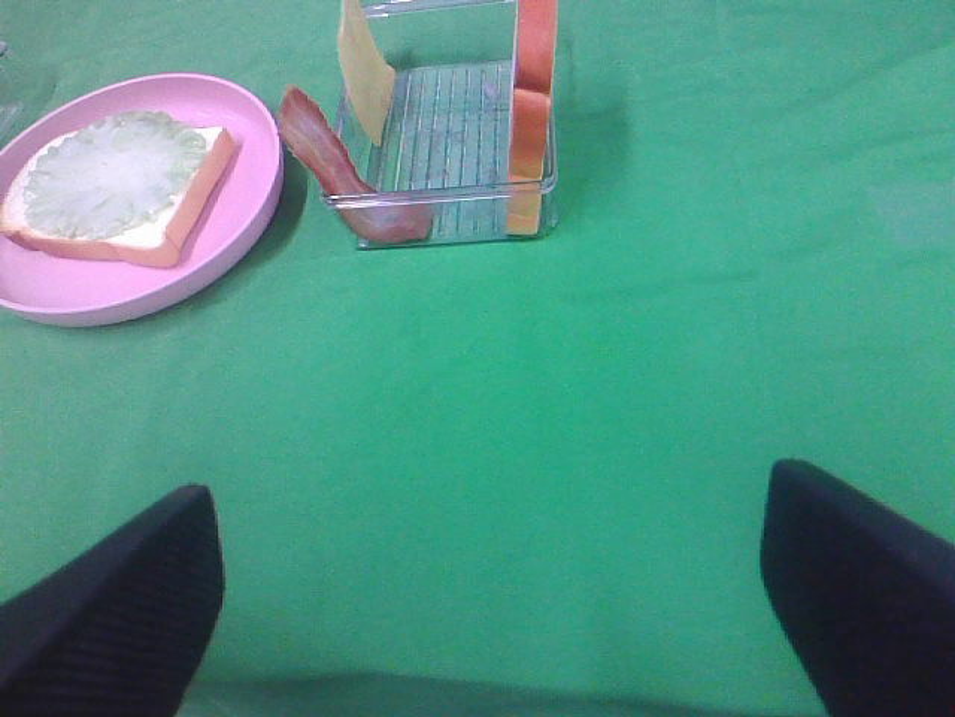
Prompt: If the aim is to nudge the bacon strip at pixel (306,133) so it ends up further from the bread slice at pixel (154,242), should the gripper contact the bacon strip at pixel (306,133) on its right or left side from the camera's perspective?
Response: left

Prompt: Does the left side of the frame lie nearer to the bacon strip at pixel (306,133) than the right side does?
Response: yes

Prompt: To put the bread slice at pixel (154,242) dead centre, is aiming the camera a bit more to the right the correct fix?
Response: no

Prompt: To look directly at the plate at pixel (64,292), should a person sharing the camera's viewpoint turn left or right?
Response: left

